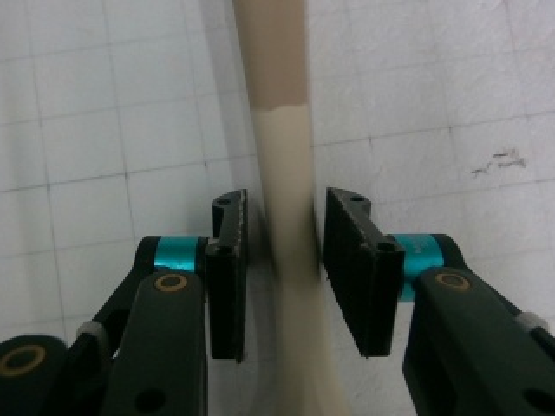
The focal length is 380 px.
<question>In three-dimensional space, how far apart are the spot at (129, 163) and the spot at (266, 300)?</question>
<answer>Approximately 0.056 m</answer>
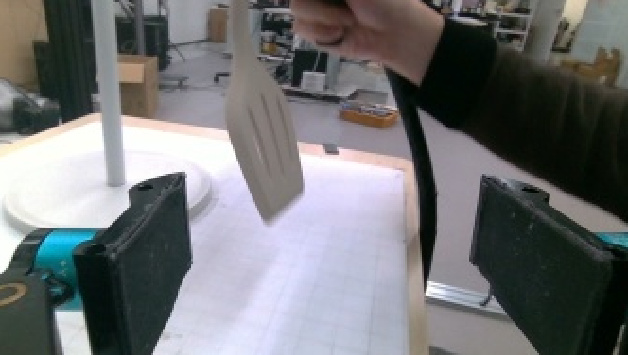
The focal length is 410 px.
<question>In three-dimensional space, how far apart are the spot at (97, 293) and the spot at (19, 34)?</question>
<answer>Approximately 3.413 m</answer>
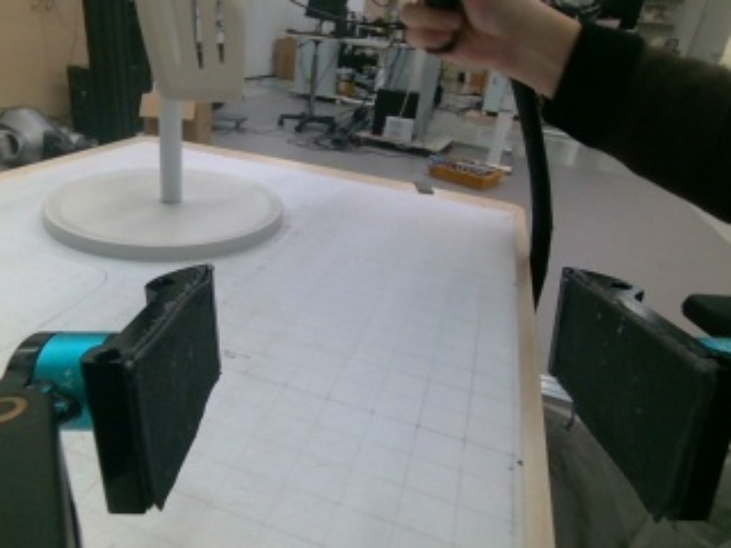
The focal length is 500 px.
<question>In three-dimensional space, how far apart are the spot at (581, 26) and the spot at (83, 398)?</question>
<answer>Approximately 0.450 m</answer>
